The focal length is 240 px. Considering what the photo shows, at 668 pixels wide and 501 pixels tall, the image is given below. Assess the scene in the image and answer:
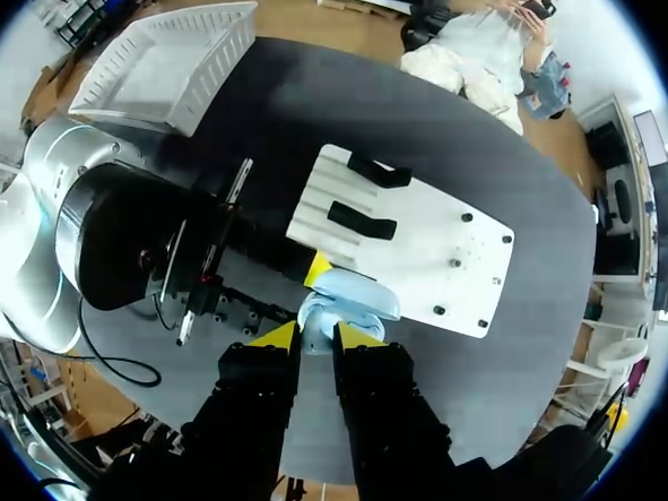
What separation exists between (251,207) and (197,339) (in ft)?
0.600

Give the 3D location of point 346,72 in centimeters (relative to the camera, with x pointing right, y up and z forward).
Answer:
(2.1, 25.6, 27.7)

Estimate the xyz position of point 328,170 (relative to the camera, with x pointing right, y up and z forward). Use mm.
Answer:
(-6, 91, 262)

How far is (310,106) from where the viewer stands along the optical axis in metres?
0.271

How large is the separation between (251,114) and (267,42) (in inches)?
6.42

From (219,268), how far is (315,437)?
0.266 meters

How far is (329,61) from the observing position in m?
0.276

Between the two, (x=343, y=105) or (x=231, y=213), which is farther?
(x=343, y=105)

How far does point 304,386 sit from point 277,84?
15.87 inches

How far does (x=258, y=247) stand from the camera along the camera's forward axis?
0.420 feet

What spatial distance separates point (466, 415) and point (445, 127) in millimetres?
450

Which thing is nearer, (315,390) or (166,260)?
(166,260)

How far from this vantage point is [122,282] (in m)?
0.080

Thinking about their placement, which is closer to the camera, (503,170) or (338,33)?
(503,170)

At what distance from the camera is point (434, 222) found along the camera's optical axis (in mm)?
270

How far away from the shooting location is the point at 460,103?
0.288 meters

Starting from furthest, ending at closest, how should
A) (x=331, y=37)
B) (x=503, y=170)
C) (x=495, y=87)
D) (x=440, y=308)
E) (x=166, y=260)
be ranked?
(x=331, y=37), (x=495, y=87), (x=503, y=170), (x=440, y=308), (x=166, y=260)

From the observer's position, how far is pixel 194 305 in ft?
0.408

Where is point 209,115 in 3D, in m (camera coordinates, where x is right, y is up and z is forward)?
(-0.172, 0.186, 0.261)

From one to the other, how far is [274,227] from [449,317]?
0.787 ft

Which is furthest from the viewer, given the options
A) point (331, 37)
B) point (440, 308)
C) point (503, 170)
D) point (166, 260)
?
point (331, 37)

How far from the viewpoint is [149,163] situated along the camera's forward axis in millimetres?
253

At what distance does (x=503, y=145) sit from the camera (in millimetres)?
291
